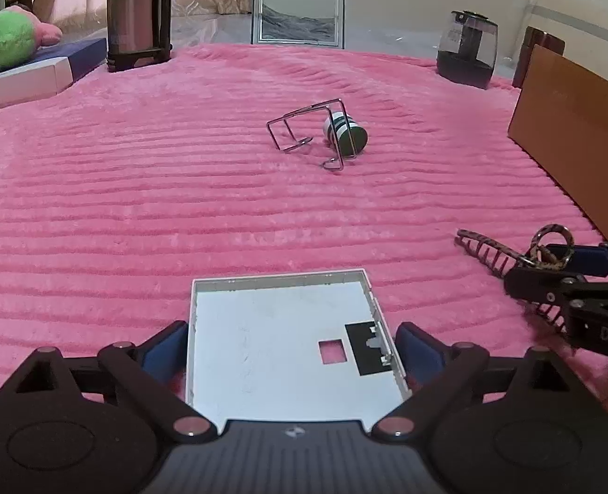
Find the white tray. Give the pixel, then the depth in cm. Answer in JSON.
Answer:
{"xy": [275, 342], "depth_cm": 14.3}

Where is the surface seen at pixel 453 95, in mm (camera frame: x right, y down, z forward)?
(243, -244, 490)

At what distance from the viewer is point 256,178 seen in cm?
25.8

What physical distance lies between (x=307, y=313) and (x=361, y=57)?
0.60 meters

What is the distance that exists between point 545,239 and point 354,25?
1.30 metres

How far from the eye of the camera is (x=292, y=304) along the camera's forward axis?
6.23 inches

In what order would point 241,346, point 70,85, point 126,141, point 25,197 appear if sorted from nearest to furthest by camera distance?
1. point 241,346
2. point 25,197
3. point 126,141
4. point 70,85

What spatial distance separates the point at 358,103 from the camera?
1.319 feet

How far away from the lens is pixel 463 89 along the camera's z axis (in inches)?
21.32

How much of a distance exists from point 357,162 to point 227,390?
22.2 centimetres

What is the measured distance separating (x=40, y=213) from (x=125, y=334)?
0.14 m

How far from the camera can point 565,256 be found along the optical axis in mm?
168

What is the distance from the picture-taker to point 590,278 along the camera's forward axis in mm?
198

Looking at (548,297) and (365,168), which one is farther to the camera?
(365,168)

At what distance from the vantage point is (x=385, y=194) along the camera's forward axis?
25.7 cm

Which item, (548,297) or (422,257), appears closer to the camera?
(548,297)

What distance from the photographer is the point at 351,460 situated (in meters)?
0.05

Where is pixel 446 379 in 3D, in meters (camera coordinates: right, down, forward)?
(0.035, 0.033, 0.077)
